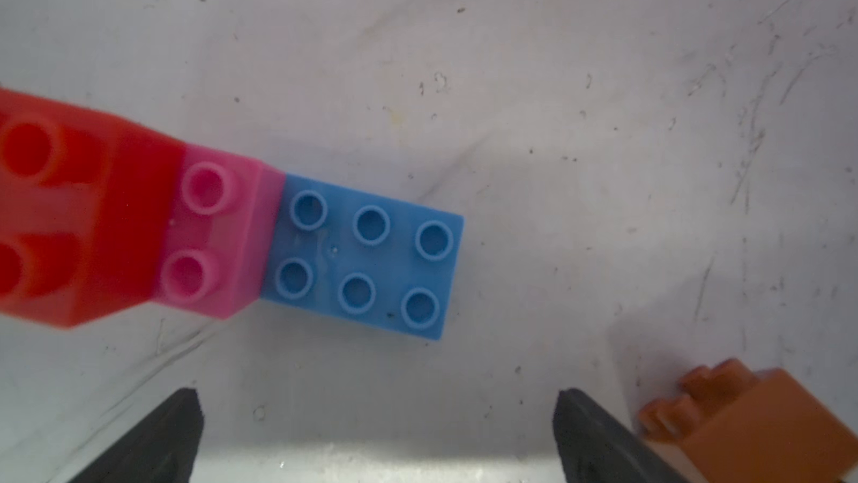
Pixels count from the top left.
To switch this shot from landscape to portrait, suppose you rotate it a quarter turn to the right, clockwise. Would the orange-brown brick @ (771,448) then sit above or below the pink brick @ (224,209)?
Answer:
below
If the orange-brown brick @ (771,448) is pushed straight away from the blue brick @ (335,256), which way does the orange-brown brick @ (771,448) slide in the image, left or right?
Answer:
right
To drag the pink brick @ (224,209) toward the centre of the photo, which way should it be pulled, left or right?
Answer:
right
